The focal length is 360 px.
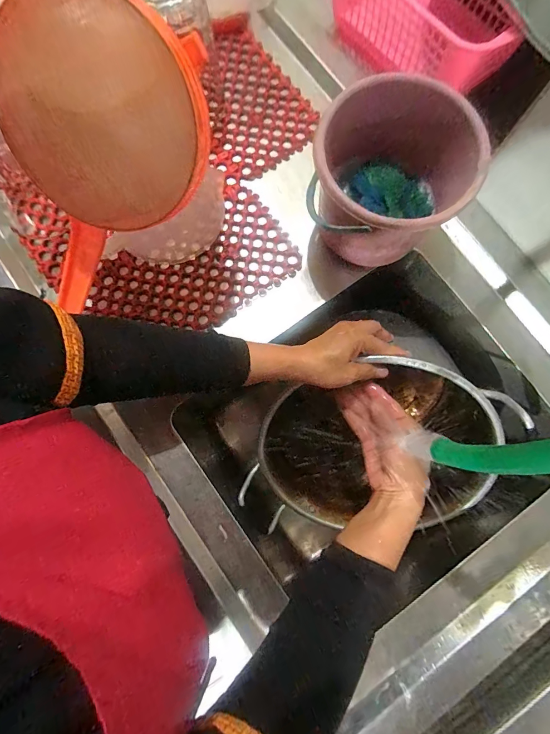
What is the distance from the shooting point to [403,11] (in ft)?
1.434

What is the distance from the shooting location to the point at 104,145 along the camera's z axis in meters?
0.289

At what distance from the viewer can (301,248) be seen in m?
0.484

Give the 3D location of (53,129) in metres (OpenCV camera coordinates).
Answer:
(-0.175, -0.187, 0.285)

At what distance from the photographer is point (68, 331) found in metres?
0.279

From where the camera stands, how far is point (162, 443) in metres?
0.443

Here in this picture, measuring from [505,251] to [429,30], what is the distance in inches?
11.09

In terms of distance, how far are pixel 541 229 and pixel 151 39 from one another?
1.485 ft

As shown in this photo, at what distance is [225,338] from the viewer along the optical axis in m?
0.378

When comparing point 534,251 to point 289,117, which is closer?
point 534,251

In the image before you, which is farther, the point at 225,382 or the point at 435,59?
the point at 435,59

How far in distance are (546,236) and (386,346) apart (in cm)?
24.4

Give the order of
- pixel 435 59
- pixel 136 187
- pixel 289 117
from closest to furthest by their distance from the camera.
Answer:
1. pixel 136 187
2. pixel 435 59
3. pixel 289 117

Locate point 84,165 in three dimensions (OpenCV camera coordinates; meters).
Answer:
(-0.160, -0.169, 0.302)

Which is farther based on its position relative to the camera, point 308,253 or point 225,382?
point 308,253

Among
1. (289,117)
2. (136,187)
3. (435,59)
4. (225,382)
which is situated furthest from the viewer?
(289,117)

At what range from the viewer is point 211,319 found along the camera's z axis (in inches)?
18.42

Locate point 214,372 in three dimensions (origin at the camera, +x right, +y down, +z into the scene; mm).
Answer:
(-64, 6, 382)

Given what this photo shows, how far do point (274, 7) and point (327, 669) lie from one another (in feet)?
2.705

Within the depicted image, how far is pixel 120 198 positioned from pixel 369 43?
0.458m

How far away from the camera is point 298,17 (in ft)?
1.790

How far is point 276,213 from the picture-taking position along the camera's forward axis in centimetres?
49.6

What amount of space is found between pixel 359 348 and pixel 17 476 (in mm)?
320
